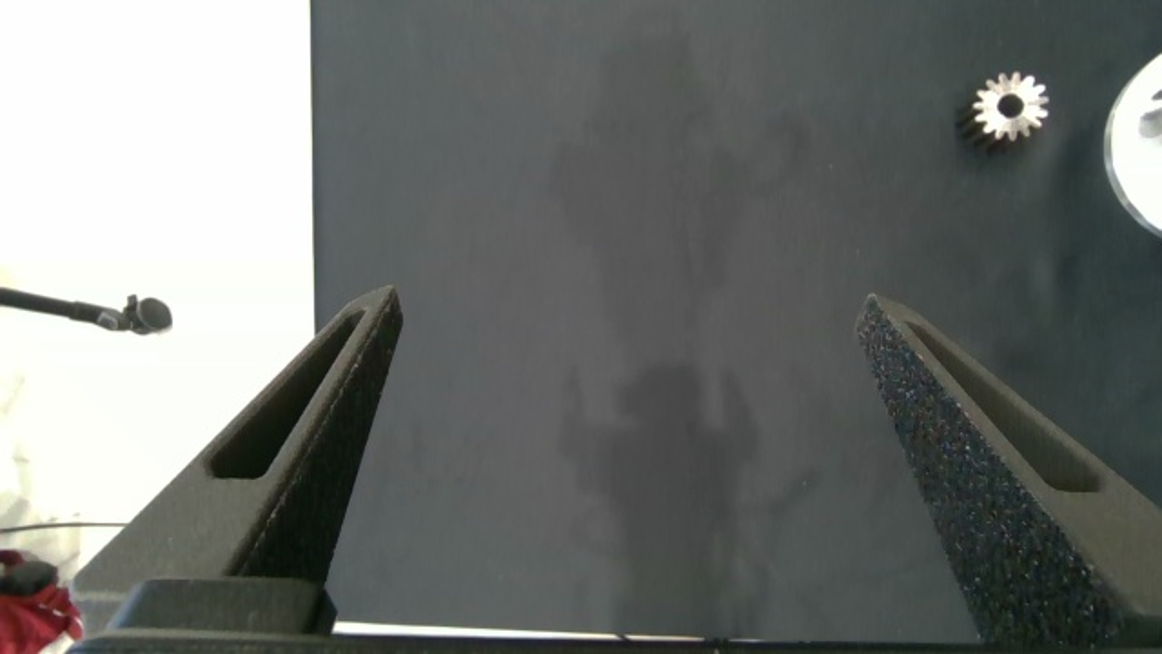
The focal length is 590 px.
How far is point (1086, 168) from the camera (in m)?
0.38
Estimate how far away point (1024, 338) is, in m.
0.38
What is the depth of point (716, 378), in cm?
40.9
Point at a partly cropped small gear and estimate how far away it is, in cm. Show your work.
Location: (1006, 115)
Edges: (978, 97), (1037, 126)
Size in the image = √((1037 − 978)² + (126 − 97)²) = 66 px
Physical size ≈ 3.9 cm
Distance from the camera = focal length × physical size / size in the image = 590 × 3.9 / 66 = 34.9 cm
